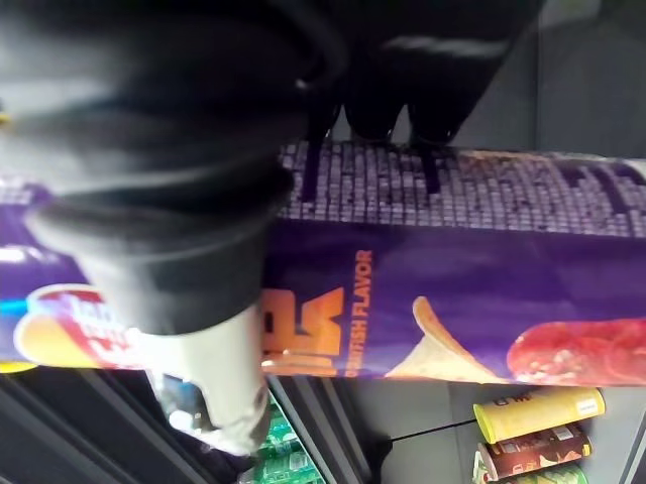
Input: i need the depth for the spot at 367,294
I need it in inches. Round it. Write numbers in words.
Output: Three inches
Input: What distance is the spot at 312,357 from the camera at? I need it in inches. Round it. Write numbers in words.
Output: Three inches
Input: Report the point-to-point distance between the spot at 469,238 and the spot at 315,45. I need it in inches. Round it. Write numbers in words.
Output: Two inches
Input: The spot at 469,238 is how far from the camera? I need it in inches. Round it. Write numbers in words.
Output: Three inches
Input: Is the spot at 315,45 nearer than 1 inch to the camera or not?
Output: No
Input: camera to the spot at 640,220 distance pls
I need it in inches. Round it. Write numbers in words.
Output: Three inches
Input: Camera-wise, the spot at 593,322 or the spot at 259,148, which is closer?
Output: The spot at 259,148
